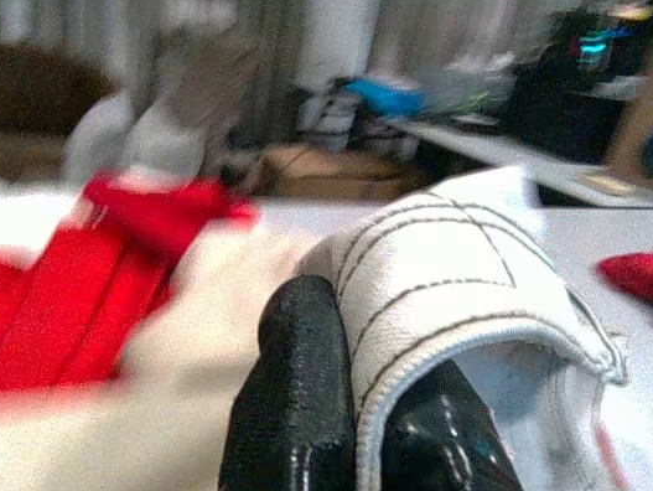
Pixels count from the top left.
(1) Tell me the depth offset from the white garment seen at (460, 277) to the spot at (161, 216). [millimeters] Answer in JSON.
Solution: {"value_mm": 319}
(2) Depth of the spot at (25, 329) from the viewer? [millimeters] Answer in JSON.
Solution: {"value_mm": 277}
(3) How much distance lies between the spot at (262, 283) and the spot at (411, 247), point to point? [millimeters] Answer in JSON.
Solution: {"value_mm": 193}
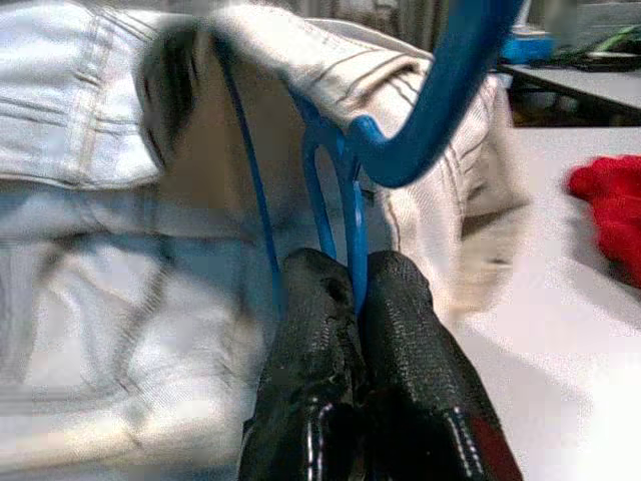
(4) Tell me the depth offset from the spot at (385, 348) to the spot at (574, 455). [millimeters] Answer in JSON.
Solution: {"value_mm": 135}
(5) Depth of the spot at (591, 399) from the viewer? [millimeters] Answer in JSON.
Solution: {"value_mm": 226}
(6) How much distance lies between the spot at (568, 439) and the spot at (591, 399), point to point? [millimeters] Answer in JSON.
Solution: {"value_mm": 34}
